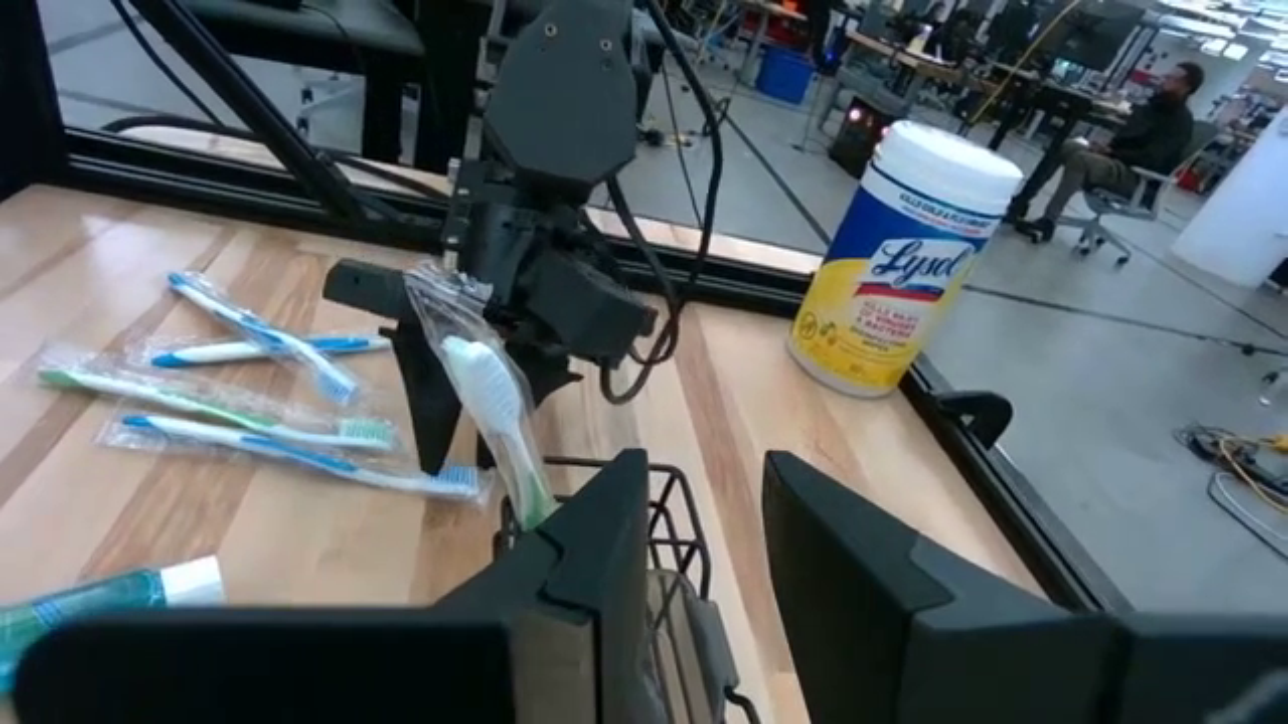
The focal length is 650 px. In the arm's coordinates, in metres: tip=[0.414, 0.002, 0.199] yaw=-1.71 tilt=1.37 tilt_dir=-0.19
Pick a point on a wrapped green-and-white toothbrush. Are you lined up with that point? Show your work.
Wrapped green-and-white toothbrush: pixel (494, 411)
Going straight down, the gripper lands: below the picture
Error right in the picture ≈ -0.043 m
Error up in the picture ≈ 0.066 m
Picture right, in the arm's axes = (cos(yaw), sin(yaw)) = (cos(-1.71), sin(-1.71)) = (-0.139, -0.990)
Picture up, in the arm's axes = (-sin(yaw), cos(yaw)) = (0.990, -0.139)
Move = error right · picture right + error up · picture up = -0.043 · (-0.139, -0.990) + 0.066 · (0.990, -0.139) = (0.071, 0.033) m
Goal = tip + move = (0.414, 0.002) + (0.071, 0.033) = (0.485, 0.035) m
Distance to move = √(0.071² + 0.033²) = 0.078 m
Lined up (within 0.02 m)? 0.078 ≥ 0.02, so no
